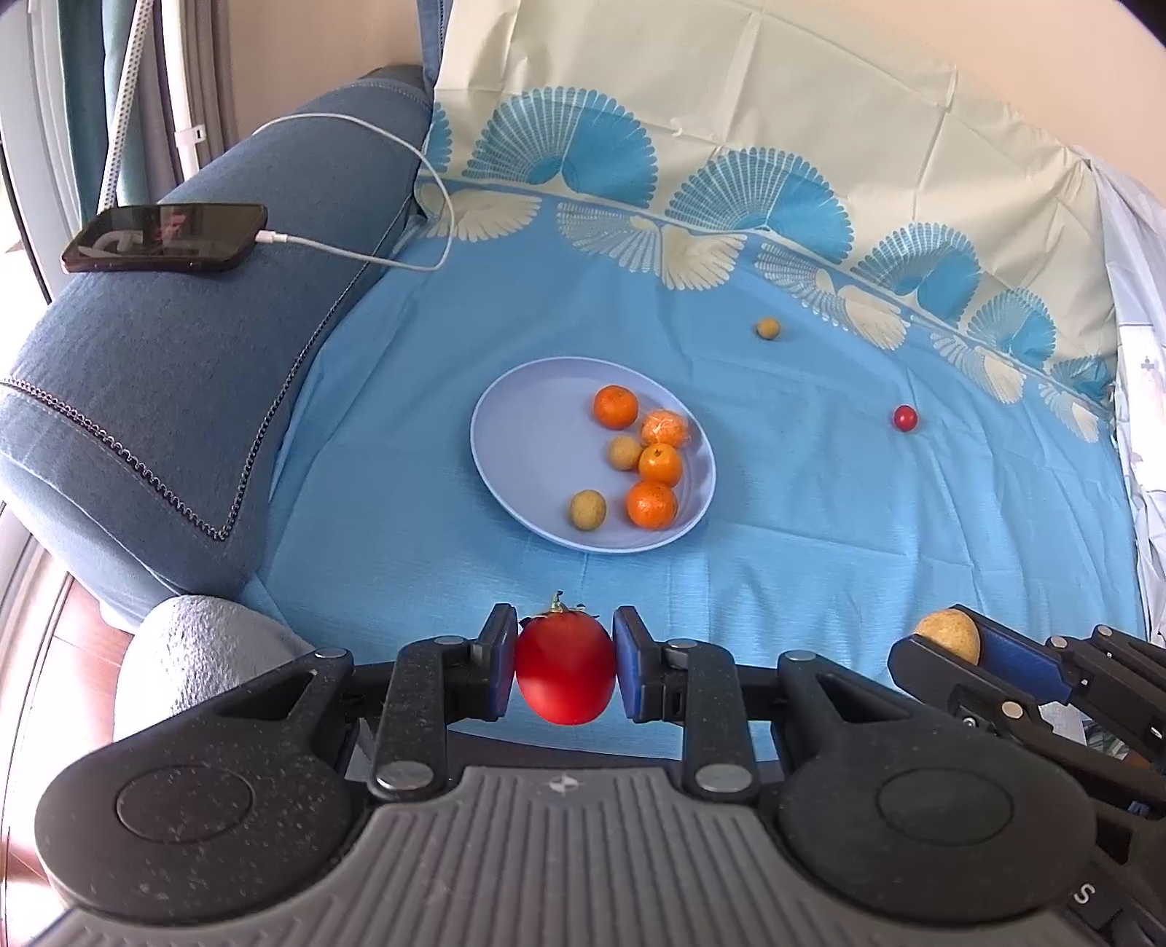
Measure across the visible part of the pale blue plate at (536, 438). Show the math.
Actual size ≈ 19.8 cm
Opposite edges: (479, 399), (705, 512)
Apparent size = √((705 − 479)² + (512 − 399)²) = 253 px
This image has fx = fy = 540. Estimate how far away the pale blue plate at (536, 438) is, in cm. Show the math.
Depth = focal length × actual size / apparent size = 540 × 19.8 / 253 = 42.3 cm
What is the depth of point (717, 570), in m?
0.40
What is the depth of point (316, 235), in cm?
38.8
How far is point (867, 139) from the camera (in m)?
0.57
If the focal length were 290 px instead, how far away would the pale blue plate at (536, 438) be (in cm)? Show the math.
Depth = focal length × actual size / apparent size = 290 × 19.8 / 253 = 22.7 cm
